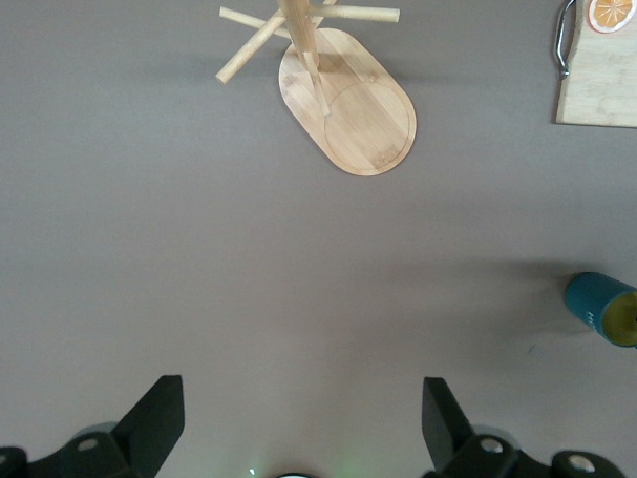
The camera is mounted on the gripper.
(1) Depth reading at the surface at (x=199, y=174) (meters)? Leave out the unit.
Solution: 0.607
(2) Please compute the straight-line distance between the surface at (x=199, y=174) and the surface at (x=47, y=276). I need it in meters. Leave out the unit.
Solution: 0.300
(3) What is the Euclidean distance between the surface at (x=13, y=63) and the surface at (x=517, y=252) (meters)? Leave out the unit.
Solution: 0.783
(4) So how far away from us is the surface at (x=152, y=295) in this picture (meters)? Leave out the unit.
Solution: 0.650
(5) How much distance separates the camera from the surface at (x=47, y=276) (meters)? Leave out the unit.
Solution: 0.649
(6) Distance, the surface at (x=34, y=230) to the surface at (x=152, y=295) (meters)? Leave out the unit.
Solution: 0.204
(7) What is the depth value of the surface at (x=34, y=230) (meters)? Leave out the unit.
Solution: 0.634
